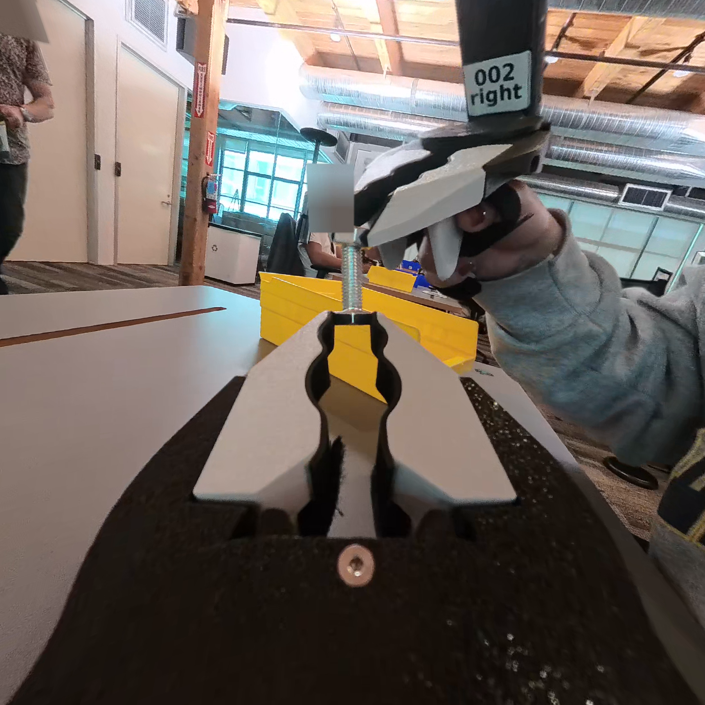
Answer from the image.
the table near (79, 397) to the spot at pixel (174, 108) straight line = 5498 mm
the table near (79, 397) camera distance = 260 mm
spatial distance the bolt near (351, 279) to the spot at pixel (304, 493) = 91 mm
lens-to-spot at pixel (304, 493) distance = 72 mm
the spot at pixel (693, 478) range from camera = 223 mm
the spot at pixel (114, 302) camera distance = 511 mm
sensor-to-bolt near (351, 279) distance = 136 mm
